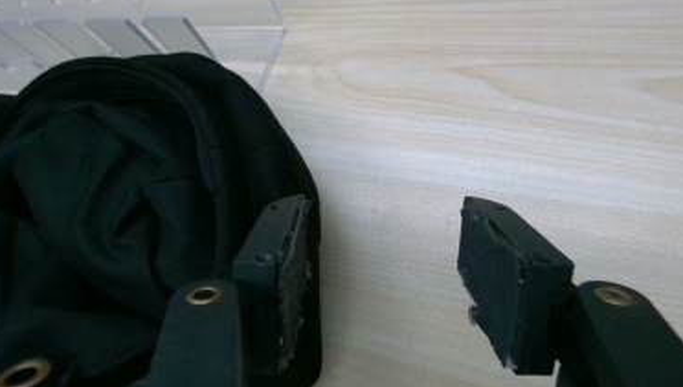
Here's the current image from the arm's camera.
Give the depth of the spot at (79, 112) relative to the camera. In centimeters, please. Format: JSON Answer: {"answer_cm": 18.0}
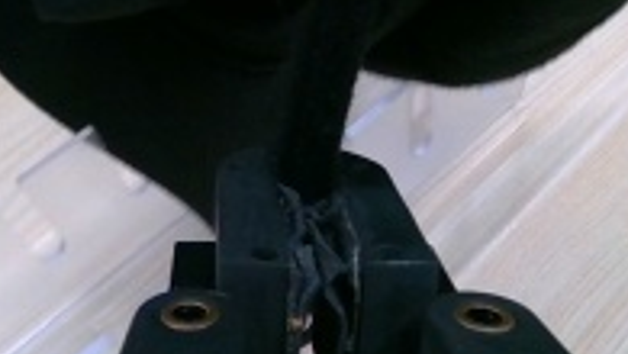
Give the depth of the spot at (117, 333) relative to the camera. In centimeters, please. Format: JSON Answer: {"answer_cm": 24.5}
